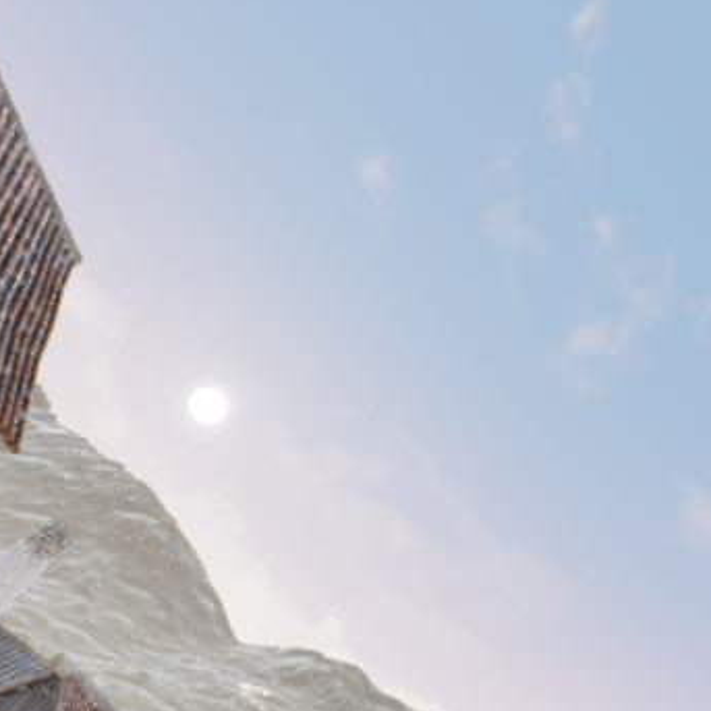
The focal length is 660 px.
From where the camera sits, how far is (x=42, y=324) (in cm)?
962

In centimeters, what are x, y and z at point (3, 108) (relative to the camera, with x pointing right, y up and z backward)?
(-425, 292, -955)

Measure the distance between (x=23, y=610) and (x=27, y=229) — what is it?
76898mm

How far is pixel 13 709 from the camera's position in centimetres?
1226

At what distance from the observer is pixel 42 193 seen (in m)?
10.3

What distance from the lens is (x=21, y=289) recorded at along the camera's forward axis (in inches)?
364

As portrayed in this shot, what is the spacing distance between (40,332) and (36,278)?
0.74 meters

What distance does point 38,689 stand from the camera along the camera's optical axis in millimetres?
12499

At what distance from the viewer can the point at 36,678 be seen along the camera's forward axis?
12.4 metres

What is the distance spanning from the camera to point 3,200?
9095 millimetres

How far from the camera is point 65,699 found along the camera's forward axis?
39.8ft

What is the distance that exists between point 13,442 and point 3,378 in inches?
29.3

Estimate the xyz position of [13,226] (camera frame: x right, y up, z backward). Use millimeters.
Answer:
(-4133, 1460, -9290)

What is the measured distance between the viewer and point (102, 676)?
231 ft

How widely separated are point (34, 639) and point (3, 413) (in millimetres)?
73699

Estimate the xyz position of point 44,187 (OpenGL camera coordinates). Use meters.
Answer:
(-4.19, 2.18, -10.41)
